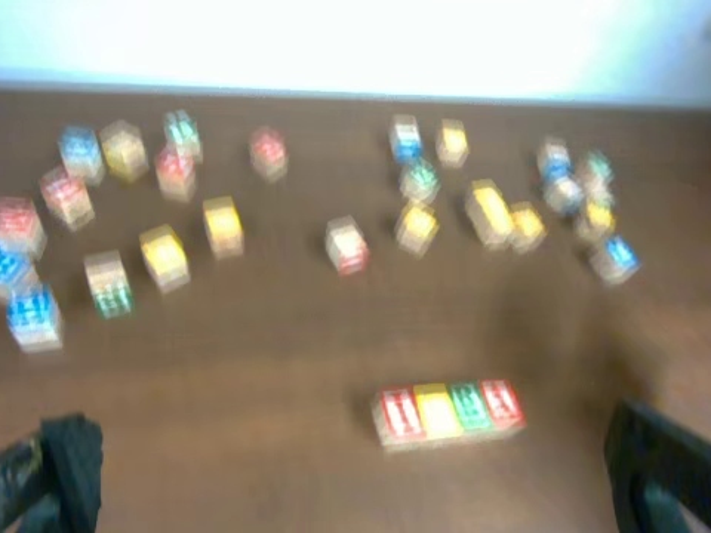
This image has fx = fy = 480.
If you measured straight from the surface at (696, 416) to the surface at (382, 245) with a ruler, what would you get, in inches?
about 14.3 inches
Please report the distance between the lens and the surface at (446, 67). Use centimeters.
about 73.1 centimeters
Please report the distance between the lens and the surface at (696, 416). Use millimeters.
about 490 millimeters
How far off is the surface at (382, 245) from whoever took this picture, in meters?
about 0.548 meters
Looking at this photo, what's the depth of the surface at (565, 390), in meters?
about 0.477 meters
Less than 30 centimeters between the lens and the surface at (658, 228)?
no
